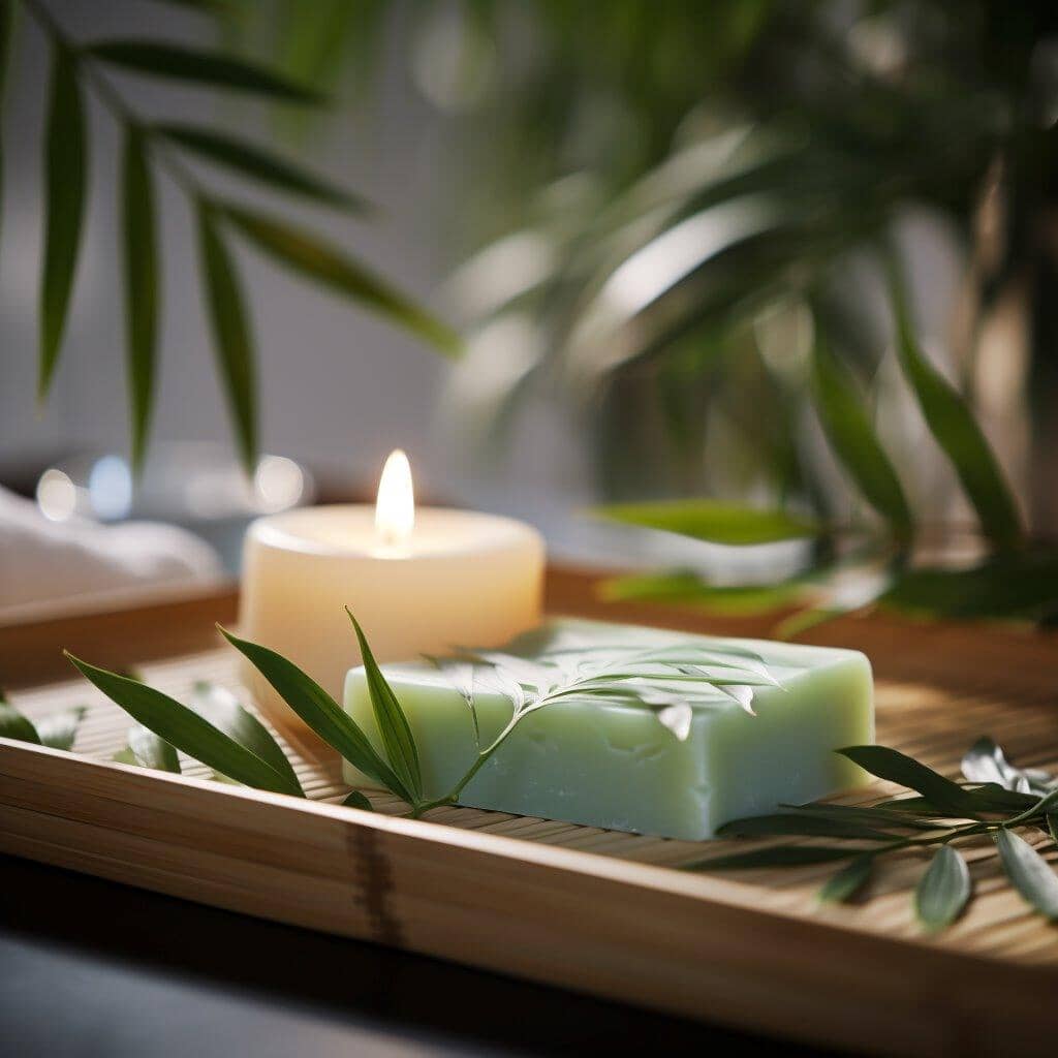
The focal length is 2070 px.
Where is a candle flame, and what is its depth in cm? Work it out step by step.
Location: (395, 500)
Edge pixels: (393, 543), (398, 448)
Span in the image = sqrt((398 - 393)^2 + (543 - 448)^2) = 95 px
True span: about 2.1 cm
Depth = focal length * true span / span in the image = 2070 * 2.1 / 95 = 45.8 cm
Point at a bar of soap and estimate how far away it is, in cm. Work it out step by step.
Location: (636, 739)
Edge pixels: (366, 730), (870, 730)
Span in the image = 870 - 366 = 504 px
True span: about 9.0 cm
Depth = focal length * true span / span in the image = 2070 * 9.0 / 504 = 37.0 cm
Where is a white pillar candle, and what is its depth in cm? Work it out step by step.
Location: (383, 583)
Edge pixels: (241, 609), (541, 558)
Span in the image = sqrt((541 - 241)^2 + (609 - 558)^2) = 304 px
True span: about 6.4 cm
Depth = focal length * true span / span in the image = 2070 * 6.4 / 304 = 43.6 cm
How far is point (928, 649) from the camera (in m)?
0.51
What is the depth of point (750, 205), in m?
0.61
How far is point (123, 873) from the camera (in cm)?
35.0
